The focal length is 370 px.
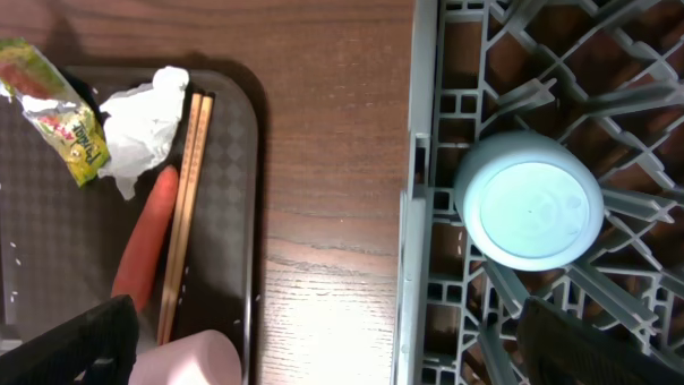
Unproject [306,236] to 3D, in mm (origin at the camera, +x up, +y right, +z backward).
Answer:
(-35, -29, -300)

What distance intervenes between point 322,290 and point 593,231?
0.201m

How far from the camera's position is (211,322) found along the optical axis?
324 mm

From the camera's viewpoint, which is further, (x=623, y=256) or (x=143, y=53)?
(x=143, y=53)

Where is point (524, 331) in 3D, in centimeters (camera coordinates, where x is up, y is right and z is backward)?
(-3.3, 4.4, -8.8)

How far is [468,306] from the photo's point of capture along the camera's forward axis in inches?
10.50

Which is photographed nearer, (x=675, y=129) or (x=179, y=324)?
(x=675, y=129)

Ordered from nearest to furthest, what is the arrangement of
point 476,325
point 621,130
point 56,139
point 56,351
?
point 56,351 < point 621,130 < point 476,325 < point 56,139

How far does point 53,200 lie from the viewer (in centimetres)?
34.3

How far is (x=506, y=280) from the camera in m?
0.208

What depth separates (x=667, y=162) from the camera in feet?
0.786

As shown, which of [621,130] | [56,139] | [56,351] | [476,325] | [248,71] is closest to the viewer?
[56,351]

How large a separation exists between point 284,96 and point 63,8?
22.5cm

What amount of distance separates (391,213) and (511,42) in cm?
14.3

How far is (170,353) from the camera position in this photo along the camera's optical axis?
0.275 meters

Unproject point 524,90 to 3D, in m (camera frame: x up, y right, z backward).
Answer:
(0.051, 0.091, -0.185)

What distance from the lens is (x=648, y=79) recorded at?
9.08 inches

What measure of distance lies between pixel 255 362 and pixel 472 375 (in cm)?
18.2

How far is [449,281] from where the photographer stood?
264 mm

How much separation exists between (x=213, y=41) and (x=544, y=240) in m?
0.275

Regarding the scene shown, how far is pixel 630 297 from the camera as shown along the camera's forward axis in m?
0.188

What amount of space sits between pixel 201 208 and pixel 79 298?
16.9 cm
